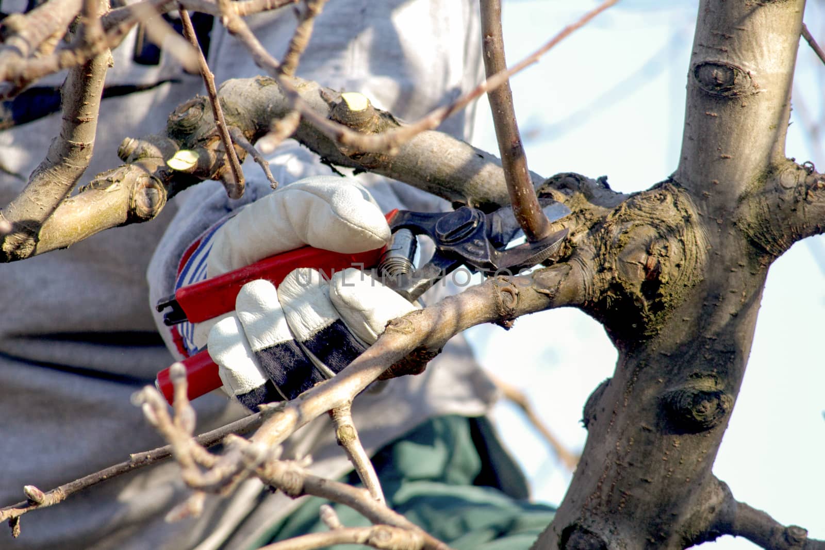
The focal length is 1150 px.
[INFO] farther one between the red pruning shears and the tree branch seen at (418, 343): The red pruning shears.
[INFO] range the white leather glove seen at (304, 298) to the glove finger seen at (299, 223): 4.0 cm.
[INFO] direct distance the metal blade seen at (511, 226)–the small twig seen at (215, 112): 16.1 cm.
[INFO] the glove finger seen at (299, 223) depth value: 56.4 cm.
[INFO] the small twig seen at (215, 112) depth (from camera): 51.2 cm.
